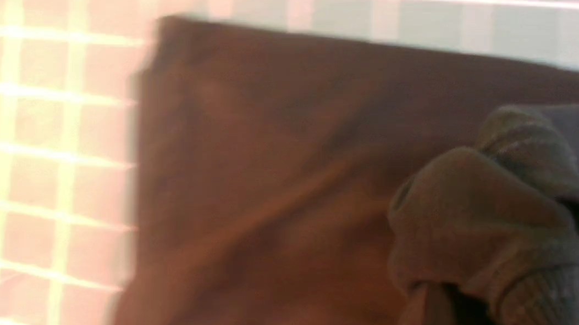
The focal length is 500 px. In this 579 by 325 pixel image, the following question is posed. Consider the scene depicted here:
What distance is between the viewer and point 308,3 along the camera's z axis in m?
0.304

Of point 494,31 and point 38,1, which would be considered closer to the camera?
point 494,31

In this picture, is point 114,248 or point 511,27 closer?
point 511,27

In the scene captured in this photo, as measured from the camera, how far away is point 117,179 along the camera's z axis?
1.091 feet

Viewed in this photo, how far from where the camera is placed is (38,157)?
0.344m

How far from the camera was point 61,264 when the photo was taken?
0.338 meters

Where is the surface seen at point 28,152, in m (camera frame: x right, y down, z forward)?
(-0.180, -0.007, 0.347)

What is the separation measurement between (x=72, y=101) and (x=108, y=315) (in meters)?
0.146

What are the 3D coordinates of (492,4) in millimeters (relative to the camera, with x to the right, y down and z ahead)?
(113, -88, 280)

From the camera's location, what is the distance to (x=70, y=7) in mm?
344

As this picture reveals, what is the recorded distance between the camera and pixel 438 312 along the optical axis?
9.5 cm

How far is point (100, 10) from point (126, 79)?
51 millimetres

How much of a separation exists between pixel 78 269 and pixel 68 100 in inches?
4.52

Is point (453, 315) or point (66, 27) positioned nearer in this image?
point (453, 315)

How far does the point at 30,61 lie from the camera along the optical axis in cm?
35.0

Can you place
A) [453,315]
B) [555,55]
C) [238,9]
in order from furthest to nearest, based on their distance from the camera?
1. [238,9]
2. [555,55]
3. [453,315]

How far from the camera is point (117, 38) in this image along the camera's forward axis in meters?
0.335

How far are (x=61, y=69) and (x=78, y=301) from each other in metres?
0.158

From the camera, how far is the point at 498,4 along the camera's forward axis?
279 mm

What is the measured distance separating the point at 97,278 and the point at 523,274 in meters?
0.301

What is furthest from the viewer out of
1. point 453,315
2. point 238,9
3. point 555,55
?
point 238,9

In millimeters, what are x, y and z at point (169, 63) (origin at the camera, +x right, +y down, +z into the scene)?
(-78, -64, 326)

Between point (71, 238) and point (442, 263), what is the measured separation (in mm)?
294
